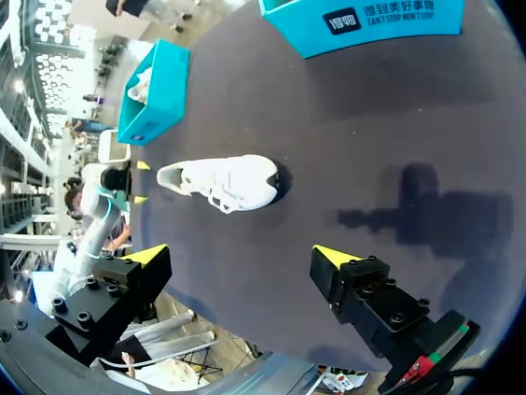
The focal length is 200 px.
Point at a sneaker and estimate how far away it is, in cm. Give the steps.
Position in the image: (220, 180)
Endpoints: (216, 158), (221, 211)
Size in the image = sqrt((221 - 216)**2 + (211 - 158)**2) = 53 px
Real size ~ 10.1 cm
Distance = focal length * real size / size in the image = 200 * 10.1 / 53 = 38.1 cm
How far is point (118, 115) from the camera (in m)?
4.24
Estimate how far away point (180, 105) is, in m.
0.58
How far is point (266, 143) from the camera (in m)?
0.39
